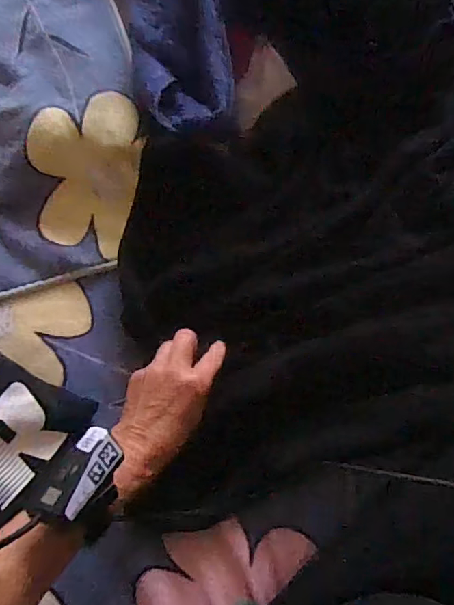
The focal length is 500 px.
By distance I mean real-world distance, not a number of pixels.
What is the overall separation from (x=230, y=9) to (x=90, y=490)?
1.775 feet

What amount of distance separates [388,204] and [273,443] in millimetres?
296

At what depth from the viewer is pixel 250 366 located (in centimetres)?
53.3

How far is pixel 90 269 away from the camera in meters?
0.599

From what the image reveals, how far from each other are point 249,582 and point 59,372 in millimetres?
293

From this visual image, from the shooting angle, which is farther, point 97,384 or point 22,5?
point 22,5

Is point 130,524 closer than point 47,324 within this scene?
Yes

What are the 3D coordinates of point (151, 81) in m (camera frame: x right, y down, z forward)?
(-0.083, -0.251, 0.570)

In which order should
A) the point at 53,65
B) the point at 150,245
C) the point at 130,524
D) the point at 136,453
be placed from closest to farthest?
the point at 136,453 → the point at 130,524 → the point at 150,245 → the point at 53,65

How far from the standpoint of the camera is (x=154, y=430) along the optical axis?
45.0cm

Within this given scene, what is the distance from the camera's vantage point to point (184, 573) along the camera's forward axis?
0.497 m

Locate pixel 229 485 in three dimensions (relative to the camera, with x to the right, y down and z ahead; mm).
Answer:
(5, 186, 513)

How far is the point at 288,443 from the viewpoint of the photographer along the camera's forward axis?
0.516 m

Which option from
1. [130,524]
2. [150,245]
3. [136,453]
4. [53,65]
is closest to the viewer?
[136,453]

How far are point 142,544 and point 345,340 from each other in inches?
11.31

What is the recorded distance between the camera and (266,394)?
1.729 feet

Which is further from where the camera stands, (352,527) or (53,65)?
(53,65)

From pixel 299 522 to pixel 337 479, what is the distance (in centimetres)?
5.6

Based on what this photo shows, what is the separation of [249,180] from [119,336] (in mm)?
233

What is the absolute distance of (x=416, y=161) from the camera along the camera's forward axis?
0.563 m

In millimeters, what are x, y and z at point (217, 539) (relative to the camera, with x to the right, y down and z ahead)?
(-8, 236, 503)

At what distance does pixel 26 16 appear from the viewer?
0.682m

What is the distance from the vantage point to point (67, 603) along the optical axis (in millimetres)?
487
